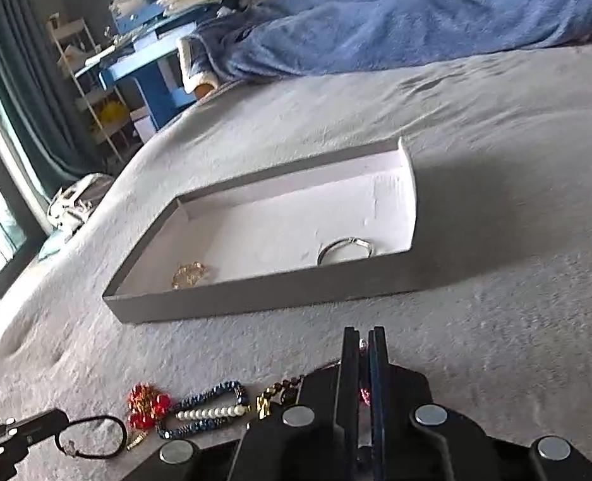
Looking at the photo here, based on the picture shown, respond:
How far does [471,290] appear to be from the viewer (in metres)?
0.241

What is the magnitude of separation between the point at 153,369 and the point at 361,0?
1125mm

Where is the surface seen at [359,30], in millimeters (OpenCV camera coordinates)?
(150, -560, 918)

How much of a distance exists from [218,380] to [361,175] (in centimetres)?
26.2

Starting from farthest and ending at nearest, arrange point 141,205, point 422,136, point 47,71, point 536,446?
point 47,71 > point 141,205 > point 422,136 > point 536,446

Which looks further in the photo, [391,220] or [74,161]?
[74,161]

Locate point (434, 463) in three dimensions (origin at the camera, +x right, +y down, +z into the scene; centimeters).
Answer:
(2.5, 4.4, 6.3)

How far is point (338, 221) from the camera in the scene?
0.364 m

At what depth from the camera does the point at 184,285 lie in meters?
0.367

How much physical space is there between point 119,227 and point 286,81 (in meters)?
0.678

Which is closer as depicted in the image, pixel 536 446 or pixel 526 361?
pixel 536 446

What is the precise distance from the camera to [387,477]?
0.199ft

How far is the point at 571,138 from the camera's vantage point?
347 millimetres

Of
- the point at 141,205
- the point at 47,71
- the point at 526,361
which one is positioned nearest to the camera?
the point at 526,361

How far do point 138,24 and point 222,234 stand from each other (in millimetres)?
1830

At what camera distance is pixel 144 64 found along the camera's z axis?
1.548 meters

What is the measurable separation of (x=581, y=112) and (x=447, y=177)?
0.790ft

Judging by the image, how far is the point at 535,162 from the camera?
1.094 feet

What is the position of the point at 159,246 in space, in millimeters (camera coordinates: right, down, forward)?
(-161, 7, 438)

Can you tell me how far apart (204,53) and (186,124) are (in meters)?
0.345

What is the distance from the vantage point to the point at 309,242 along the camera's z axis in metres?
0.355

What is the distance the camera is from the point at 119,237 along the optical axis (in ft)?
1.774

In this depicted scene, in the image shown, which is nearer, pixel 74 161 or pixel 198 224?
pixel 198 224
